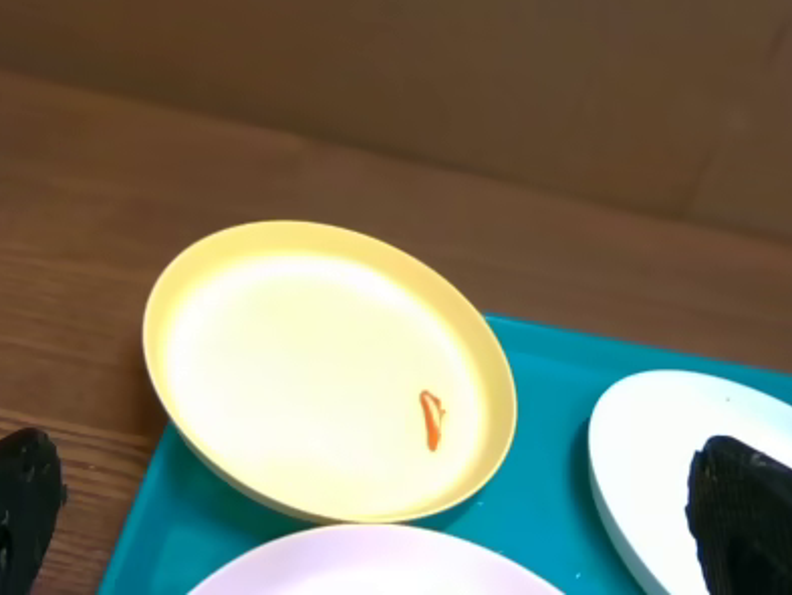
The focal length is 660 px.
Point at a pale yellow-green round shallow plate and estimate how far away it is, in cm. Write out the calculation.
Pixel: (329, 372)
Opposite edges: (150, 372), (508, 372)
Size in the image = 508 - 150 = 358 px
Actual size ~ 17.8 cm
Depth = focal length * actual size / size in the image = 660 * 17.8 / 358 = 32.8 cm
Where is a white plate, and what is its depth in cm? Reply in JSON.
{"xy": [662, 410], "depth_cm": 36.1}
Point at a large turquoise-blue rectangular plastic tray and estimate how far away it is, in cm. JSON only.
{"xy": [196, 523], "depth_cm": 25.8}
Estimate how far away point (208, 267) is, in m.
0.341
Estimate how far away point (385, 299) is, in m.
0.378
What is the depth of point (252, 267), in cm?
36.2
